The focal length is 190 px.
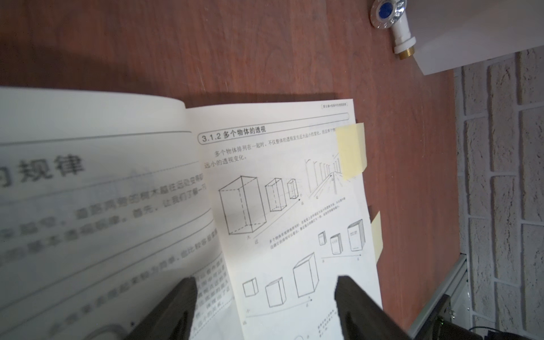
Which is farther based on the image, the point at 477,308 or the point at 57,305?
the point at 477,308

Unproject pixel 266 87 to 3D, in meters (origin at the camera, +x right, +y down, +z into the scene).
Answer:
(-0.002, -0.066, 0.157)

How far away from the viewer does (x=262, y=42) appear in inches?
6.18

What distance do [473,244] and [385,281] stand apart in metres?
0.46

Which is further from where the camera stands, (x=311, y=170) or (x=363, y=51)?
(x=363, y=51)

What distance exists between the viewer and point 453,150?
0.50m

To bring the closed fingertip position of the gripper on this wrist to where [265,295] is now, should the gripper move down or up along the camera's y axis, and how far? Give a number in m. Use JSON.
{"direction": "down", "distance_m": 0.038}

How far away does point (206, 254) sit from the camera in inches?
4.49

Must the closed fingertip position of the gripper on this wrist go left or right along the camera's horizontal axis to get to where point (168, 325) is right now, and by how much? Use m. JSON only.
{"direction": "left", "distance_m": 0.036}

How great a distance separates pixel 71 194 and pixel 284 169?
0.12 meters

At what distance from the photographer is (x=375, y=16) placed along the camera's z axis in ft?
0.81

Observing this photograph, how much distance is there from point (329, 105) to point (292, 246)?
0.13 meters

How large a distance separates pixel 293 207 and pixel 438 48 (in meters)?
0.37

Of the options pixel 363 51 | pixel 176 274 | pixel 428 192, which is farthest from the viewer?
pixel 428 192

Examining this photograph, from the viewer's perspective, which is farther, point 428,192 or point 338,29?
point 428,192

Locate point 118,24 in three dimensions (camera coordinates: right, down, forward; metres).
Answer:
(-0.082, -0.076, 0.104)

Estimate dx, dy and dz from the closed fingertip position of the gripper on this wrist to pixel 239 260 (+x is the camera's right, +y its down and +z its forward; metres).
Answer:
(-0.021, 0.008, 0.039)

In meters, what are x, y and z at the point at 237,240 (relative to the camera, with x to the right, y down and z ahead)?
(-0.022, 0.045, 0.133)

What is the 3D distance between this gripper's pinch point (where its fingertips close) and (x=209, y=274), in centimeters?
4.2

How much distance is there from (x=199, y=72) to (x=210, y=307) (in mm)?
141

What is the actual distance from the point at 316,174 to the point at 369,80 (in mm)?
169

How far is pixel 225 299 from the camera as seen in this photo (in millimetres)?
126

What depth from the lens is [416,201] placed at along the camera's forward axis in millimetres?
349

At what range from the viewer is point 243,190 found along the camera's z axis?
5.28 inches

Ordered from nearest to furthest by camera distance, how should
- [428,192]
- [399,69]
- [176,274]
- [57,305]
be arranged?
[57,305], [176,274], [399,69], [428,192]

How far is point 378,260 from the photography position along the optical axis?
0.27 m

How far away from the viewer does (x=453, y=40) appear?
0.29 meters
